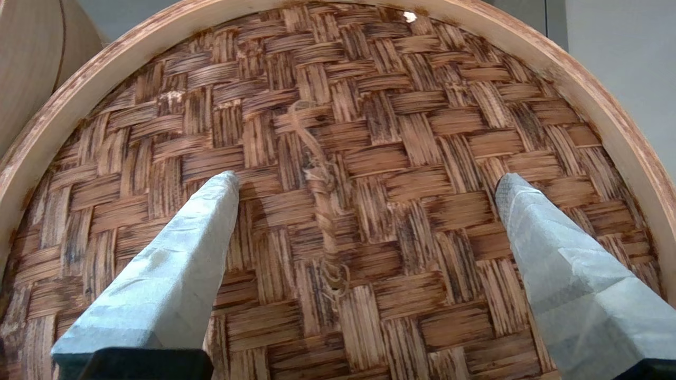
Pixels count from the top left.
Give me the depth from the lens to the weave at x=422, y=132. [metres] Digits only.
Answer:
0.139
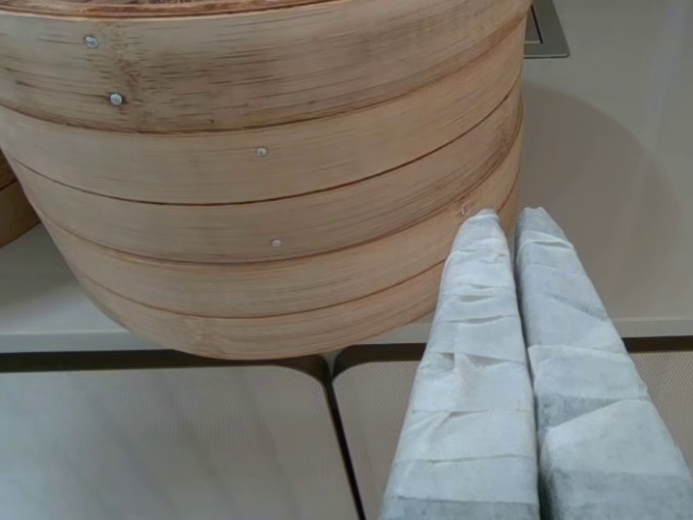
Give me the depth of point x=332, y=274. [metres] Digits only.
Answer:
0.290
